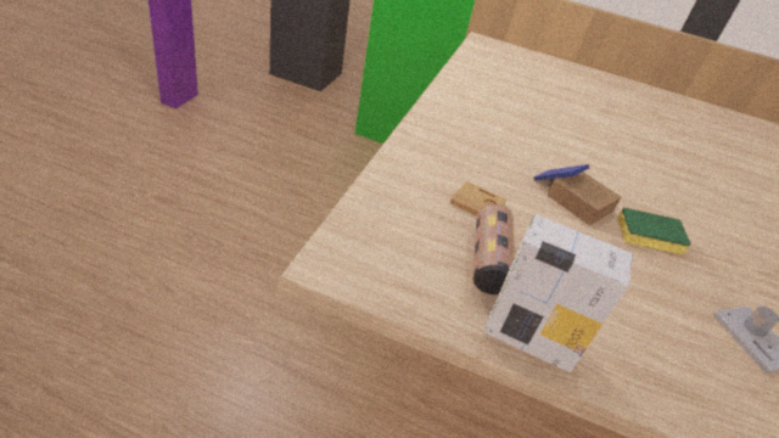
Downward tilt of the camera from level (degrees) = 40
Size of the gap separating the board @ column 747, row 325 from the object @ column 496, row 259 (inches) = 11.4
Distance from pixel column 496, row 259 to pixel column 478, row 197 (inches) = 7.4
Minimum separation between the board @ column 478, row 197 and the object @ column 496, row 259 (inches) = 0.7
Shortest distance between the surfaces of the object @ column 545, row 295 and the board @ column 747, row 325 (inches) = 8.9
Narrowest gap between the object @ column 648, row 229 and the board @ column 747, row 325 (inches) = 4.4
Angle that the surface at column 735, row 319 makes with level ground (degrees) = 1
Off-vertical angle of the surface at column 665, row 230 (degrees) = 90
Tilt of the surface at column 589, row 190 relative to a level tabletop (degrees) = 0
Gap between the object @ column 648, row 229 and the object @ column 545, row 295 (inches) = 9.5
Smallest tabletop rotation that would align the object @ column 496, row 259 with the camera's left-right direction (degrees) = 81
